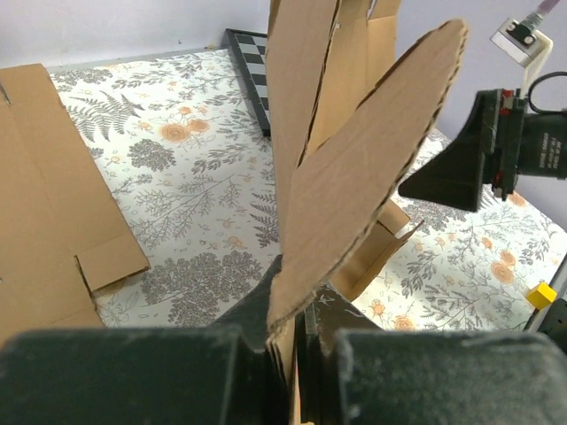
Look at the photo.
Input: What is the distance between the camera and pixel (473, 279)?
Output: 53.1 cm
Input: How far does the camera sit from pixel (98, 18)?
Output: 59.6 cm
Input: Which one is closer up, pixel (559, 88) or pixel (194, 270)?
Output: pixel (194, 270)
Input: what is distance of pixel (89, 177) to the camera
Output: 45.9 cm
Input: I want to know how far pixel (473, 279) is from pixel (194, 270).
Output: 38.8 cm
Input: Guess how far pixel (50, 35) is from the lens.
Output: 57.2 cm
Input: What's the depth to pixel (192, 109)?
Output: 60.6 cm
